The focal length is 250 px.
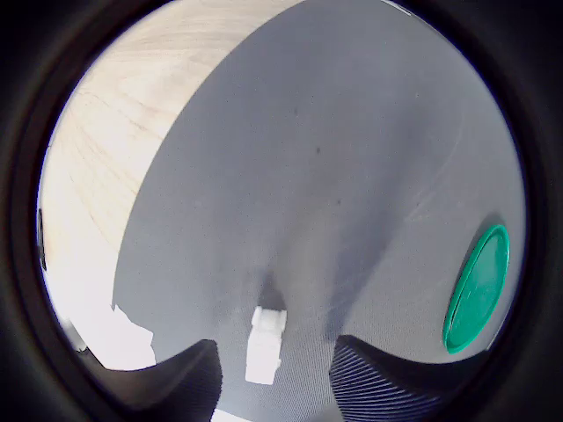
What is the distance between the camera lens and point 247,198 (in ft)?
0.28

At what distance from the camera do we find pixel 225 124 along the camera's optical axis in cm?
8.6

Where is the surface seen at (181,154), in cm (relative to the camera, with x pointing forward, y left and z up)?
(8.7, 4.0, 2.5)

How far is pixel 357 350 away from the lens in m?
0.07

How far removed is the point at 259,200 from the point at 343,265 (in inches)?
1.47

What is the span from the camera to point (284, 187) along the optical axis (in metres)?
0.09

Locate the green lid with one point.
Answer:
(478, 288)

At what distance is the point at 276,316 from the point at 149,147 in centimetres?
8.8

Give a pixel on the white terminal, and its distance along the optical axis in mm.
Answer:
(266, 343), 89 mm

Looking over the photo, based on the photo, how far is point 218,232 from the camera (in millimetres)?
88

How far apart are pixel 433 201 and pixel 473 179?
0.04 metres

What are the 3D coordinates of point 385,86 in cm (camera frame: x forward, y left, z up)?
(8.1, -4.4, 5.7)

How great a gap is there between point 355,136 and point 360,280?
0.05 m

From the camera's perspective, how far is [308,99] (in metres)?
0.08

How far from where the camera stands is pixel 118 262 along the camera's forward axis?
0.09 m

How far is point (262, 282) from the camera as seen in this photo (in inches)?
3.46
